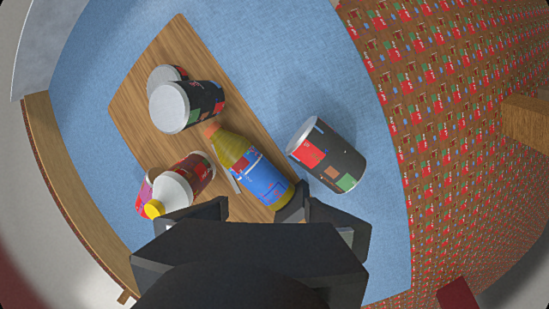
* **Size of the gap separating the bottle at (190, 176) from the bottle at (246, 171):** 3.3 cm
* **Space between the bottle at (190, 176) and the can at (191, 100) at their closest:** 6.8 cm
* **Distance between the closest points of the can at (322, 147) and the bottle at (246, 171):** 3.4 cm
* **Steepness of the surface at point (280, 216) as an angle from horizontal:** 89°
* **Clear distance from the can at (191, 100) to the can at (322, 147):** 12.4 cm
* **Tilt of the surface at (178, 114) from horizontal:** 0°
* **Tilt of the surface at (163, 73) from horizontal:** 0°
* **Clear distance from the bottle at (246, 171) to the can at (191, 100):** 0.9 cm
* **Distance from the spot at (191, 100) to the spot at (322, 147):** 17.3 cm
